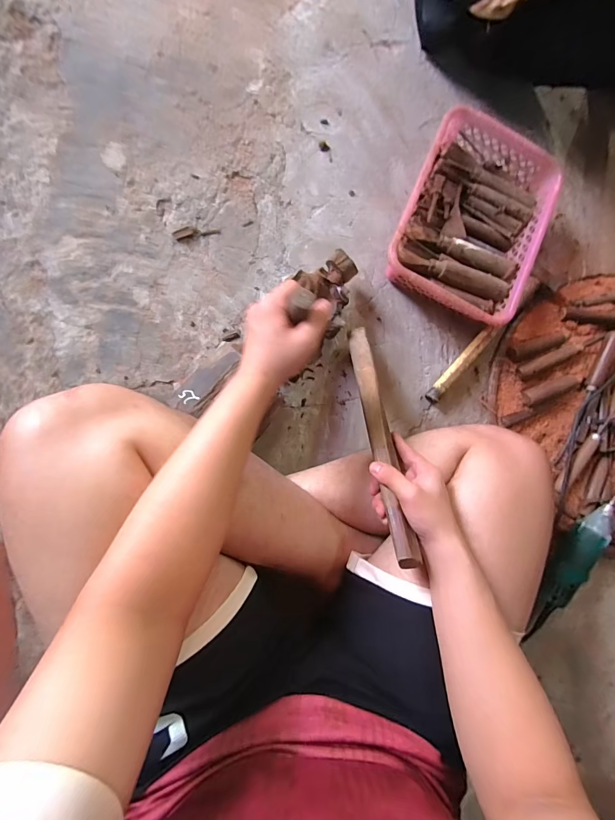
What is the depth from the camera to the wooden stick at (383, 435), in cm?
47.4
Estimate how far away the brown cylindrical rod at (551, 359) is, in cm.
64.8
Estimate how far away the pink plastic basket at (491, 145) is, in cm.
61.2
